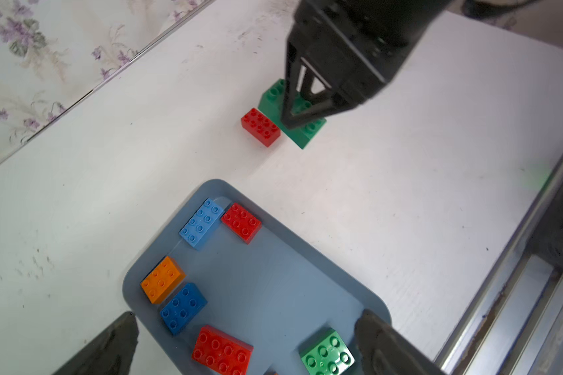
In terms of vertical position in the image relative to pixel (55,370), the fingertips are further up.
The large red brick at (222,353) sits 200 mm from the gripper's fingertips.
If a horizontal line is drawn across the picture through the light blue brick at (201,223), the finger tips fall below it.
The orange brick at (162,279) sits 232 mm from the gripper's fingertips.
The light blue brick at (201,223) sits 232 mm from the gripper's fingertips.
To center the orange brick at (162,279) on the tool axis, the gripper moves 112 mm to the left and 136 mm down.
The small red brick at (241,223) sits 216 mm from the gripper's fingertips.
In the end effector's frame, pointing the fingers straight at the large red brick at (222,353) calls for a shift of 30 mm to the left and 177 mm down.
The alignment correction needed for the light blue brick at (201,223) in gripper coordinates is 67 mm to the left and 88 mm down.
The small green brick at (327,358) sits 199 mm from the gripper's fingertips.
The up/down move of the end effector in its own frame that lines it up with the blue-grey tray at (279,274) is 134 mm down.
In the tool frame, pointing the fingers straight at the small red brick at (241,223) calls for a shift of 10 mm to the left and 85 mm down.
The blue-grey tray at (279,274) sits 211 mm from the gripper's fingertips.
